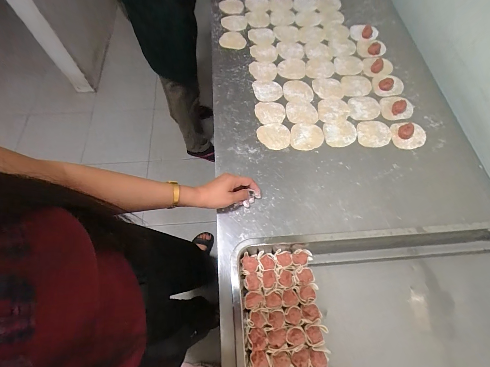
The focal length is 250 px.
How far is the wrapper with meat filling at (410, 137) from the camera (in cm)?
60.2
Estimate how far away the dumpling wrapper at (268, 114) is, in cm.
63.6
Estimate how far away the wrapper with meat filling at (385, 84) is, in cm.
68.5
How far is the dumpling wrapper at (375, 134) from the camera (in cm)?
61.3
